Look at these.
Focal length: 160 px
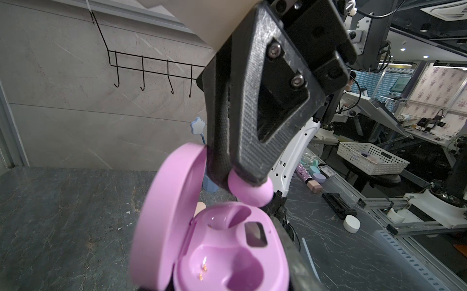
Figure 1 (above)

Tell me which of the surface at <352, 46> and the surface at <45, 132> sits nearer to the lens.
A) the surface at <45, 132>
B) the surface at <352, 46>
B
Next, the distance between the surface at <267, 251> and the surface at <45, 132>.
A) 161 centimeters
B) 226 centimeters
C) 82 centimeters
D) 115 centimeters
C
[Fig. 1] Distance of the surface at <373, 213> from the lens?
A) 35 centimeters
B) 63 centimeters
B
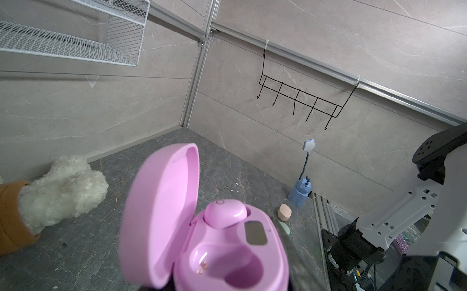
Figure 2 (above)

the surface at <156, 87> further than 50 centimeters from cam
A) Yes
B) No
A
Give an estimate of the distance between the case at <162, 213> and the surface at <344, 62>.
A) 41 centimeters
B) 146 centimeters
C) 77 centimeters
C
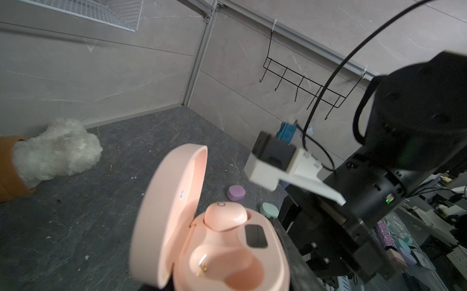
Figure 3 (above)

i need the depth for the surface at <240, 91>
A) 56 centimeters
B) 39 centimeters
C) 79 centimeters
C
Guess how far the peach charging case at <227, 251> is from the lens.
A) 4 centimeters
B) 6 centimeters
B
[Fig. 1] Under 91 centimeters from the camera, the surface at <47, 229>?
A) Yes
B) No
A
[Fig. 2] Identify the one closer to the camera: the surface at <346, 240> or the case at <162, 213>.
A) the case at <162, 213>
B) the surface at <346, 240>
A
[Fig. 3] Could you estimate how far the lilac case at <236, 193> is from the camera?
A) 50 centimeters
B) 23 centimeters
A
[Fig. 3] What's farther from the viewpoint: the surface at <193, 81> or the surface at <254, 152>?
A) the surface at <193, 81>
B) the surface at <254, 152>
A
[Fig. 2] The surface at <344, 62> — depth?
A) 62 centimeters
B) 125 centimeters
A
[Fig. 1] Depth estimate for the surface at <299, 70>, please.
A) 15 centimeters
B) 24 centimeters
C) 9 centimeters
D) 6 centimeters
C
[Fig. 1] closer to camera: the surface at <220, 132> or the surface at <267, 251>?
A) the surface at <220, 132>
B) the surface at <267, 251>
B
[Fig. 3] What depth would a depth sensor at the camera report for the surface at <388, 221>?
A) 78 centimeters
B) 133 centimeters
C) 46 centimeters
A
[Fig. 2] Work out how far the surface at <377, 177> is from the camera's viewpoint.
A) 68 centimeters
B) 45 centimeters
A
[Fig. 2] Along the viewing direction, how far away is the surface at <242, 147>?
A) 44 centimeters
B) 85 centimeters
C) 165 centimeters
B
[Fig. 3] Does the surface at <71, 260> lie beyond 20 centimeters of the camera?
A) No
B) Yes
B
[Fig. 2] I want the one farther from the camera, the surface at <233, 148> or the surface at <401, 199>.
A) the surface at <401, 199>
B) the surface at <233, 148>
B
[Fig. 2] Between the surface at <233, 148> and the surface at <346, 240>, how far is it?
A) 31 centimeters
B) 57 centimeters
B
